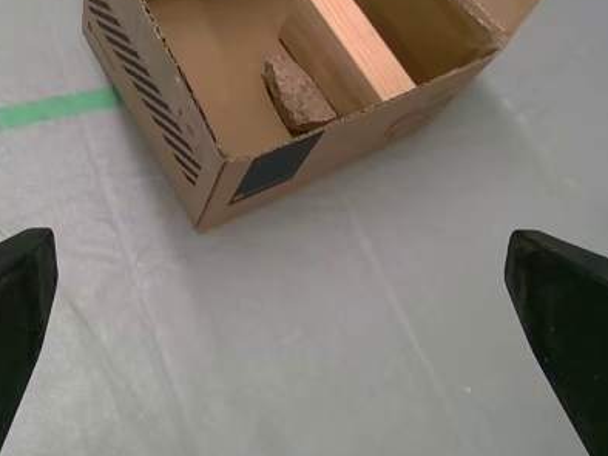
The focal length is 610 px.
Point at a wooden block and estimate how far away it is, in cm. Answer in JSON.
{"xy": [329, 34], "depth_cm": 45.3}
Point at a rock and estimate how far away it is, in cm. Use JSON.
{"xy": [298, 99], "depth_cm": 45.9}
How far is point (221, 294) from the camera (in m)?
0.402
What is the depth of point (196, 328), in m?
0.388
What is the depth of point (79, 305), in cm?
37.9
